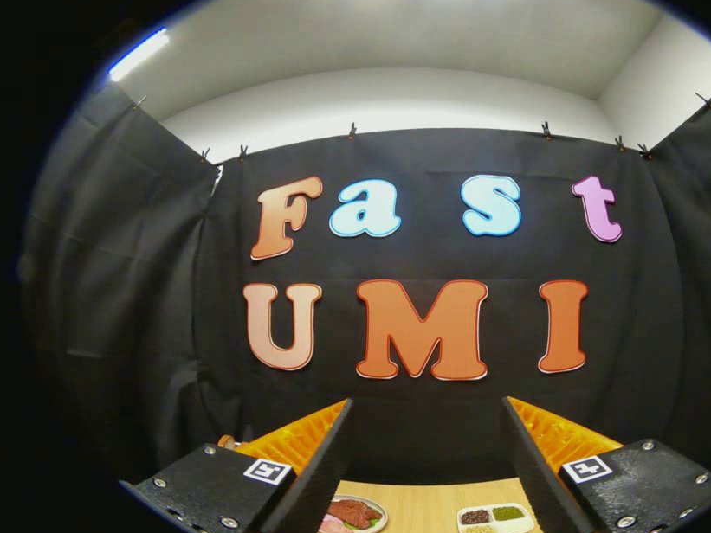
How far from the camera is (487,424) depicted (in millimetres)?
590

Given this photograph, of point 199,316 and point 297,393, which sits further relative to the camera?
point 199,316

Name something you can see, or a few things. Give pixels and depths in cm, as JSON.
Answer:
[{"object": "black cloth wall", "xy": [432, 429], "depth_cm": 63.4}]

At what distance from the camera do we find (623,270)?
569 mm

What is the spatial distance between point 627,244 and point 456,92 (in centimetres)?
119.3

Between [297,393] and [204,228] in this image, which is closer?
[297,393]

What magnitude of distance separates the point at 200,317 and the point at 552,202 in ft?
4.347

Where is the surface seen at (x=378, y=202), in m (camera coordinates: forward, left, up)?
(0.869, -0.063, 0.228)

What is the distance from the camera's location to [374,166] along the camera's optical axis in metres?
0.924

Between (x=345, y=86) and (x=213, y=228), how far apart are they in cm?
110.5

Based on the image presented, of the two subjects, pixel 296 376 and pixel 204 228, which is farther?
pixel 204 228

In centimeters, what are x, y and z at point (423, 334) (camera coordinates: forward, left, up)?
(70.9, -17.2, -20.5)

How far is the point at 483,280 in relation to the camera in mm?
699

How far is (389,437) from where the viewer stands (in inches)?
26.17

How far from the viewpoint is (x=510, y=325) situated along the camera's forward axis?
25.40 inches

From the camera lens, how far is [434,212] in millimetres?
801

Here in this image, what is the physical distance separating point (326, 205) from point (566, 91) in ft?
5.656

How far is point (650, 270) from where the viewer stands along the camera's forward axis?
1.723ft
